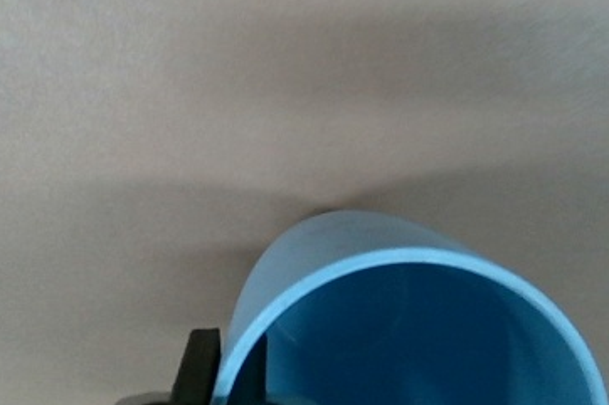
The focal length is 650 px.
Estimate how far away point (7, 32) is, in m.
0.215
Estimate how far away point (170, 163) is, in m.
0.223
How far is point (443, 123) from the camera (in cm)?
22.2
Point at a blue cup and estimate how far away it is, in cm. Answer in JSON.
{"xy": [389, 321], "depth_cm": 22.5}
